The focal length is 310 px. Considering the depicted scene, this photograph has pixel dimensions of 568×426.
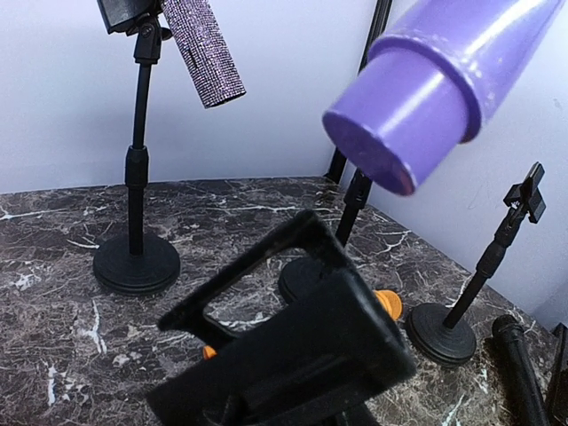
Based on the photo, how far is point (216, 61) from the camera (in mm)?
218

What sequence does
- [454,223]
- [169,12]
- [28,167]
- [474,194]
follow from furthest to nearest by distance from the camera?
[454,223], [474,194], [28,167], [169,12]

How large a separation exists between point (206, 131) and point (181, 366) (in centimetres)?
48.2

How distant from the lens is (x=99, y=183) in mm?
520

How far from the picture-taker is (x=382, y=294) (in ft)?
1.08

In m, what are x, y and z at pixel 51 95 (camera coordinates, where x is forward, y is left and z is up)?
(0.393, 0.385, 0.203)

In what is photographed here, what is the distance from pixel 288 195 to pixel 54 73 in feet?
1.72

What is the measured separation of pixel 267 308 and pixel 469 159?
1.815 feet

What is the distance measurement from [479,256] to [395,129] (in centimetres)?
69.2

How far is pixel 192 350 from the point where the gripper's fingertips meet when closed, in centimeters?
20.2

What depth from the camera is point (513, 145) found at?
19.31 inches

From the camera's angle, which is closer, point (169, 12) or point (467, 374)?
point (169, 12)

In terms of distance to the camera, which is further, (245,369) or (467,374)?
(467,374)

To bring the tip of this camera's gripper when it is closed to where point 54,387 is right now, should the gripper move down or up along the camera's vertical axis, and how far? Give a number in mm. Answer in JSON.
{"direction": "down", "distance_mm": 89}

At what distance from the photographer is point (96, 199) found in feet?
1.49

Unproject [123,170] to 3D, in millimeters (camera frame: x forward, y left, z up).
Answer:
(541, 299, 85)

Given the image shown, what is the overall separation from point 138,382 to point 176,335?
20.6cm

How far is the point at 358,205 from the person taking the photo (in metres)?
0.32

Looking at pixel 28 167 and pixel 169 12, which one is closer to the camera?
pixel 169 12

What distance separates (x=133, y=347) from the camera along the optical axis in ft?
0.80

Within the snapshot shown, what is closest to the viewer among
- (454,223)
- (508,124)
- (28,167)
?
(28,167)

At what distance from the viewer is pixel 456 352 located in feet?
0.99

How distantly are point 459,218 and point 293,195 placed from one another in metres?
0.39

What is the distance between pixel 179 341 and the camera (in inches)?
10.50

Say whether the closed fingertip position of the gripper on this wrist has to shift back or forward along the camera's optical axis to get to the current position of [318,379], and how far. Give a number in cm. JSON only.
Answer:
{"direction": "back", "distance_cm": 4.4}

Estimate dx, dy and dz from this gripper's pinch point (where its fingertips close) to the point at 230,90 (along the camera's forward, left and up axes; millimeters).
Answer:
(135, 39, 152)

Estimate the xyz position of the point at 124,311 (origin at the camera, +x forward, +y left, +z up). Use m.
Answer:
(0.278, 0.157, -0.100)
